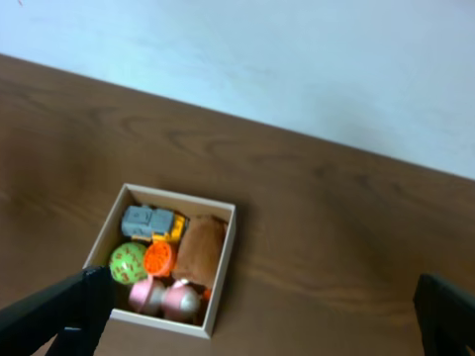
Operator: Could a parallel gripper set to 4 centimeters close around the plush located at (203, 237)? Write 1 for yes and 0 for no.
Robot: 0
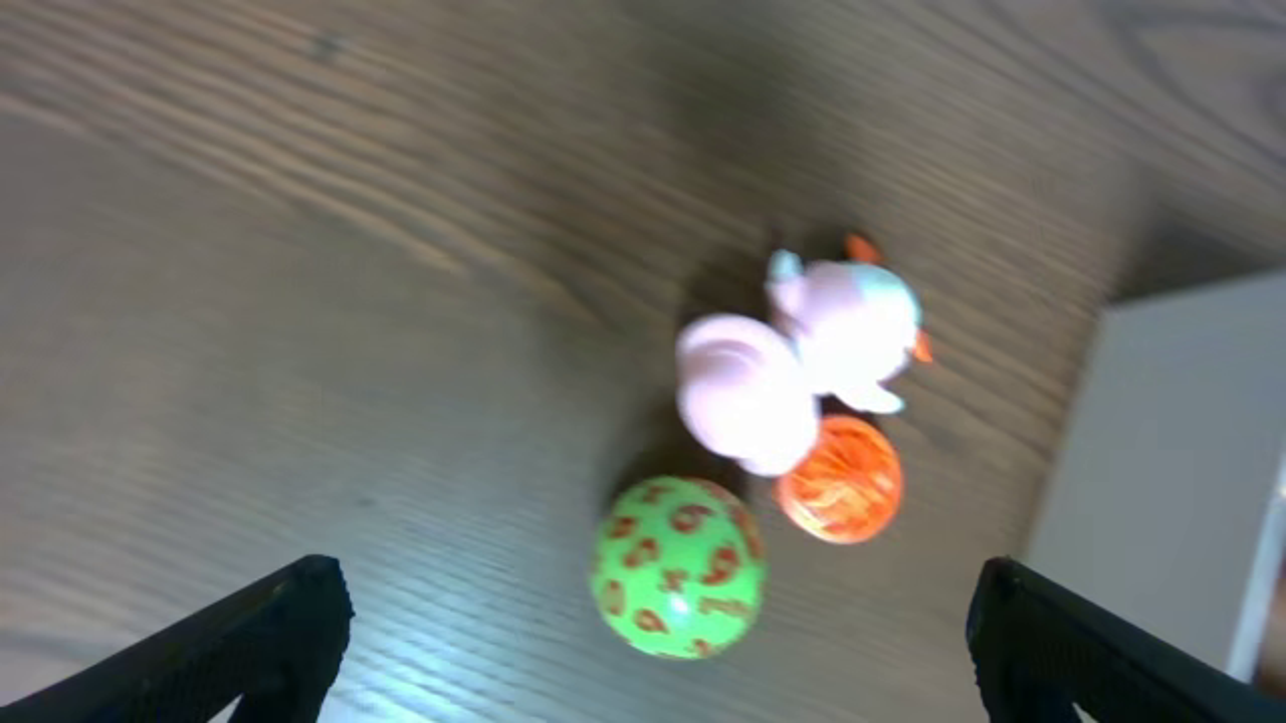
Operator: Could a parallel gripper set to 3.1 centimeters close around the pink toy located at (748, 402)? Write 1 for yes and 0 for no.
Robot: 0
